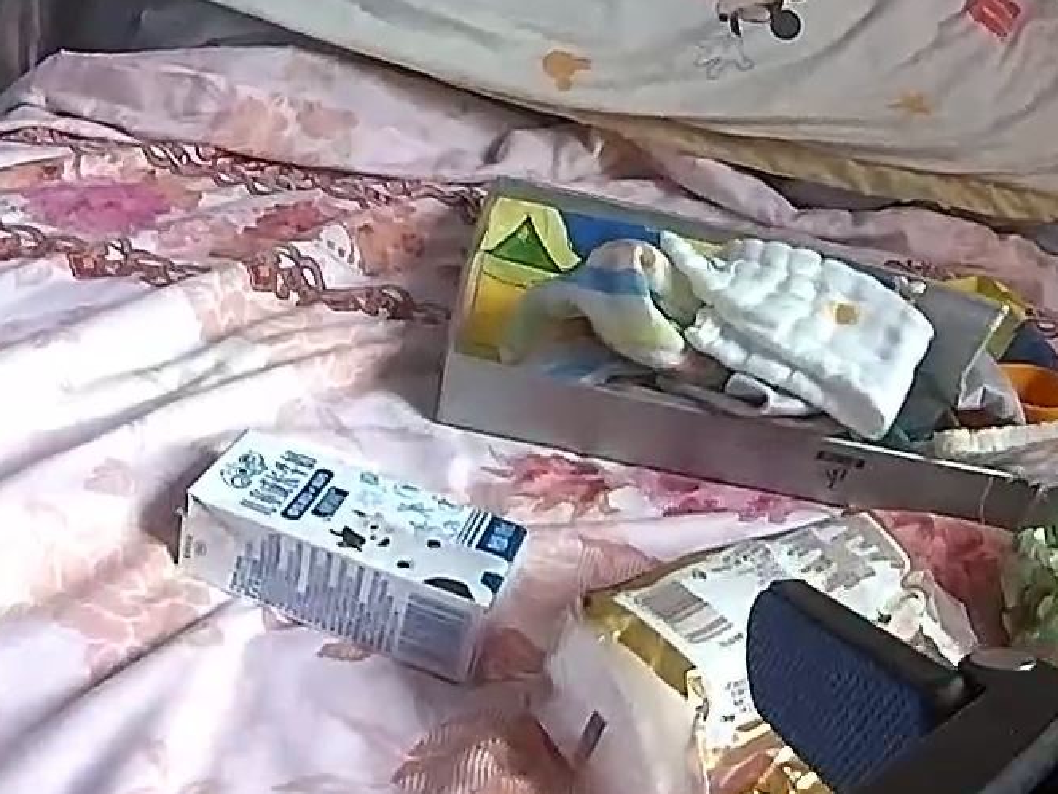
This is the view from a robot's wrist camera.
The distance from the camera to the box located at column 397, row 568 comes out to 0.397m.
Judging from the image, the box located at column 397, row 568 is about 0.114m long.
